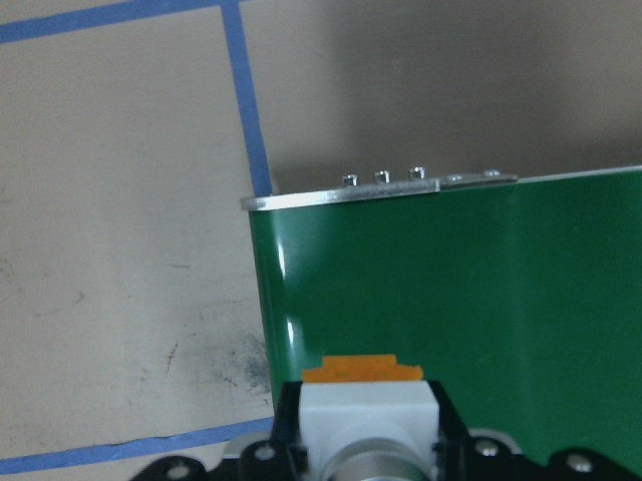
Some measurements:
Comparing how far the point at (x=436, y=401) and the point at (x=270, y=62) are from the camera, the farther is the point at (x=270, y=62).
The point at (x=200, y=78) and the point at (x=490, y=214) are 0.17 metres apart.
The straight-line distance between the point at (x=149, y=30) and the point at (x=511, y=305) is 0.23 metres.
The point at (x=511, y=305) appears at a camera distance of 0.20 metres.
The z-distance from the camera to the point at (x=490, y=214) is 0.20 metres.
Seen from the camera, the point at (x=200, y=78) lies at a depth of 0.25 metres.
